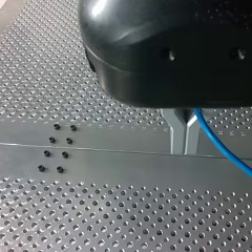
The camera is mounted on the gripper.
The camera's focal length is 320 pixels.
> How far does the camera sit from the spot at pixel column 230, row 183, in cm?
Roughly 49.2 centimetres from the viewpoint.
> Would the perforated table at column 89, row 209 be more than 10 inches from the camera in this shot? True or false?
True
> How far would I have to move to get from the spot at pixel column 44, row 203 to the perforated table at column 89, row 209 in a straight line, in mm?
It's about 70 millimetres.
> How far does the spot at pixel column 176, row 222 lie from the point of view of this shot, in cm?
Estimated at 45.7 centimetres.
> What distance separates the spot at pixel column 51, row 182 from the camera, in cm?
51.8 centimetres or so.
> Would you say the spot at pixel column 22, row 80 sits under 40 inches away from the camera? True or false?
True
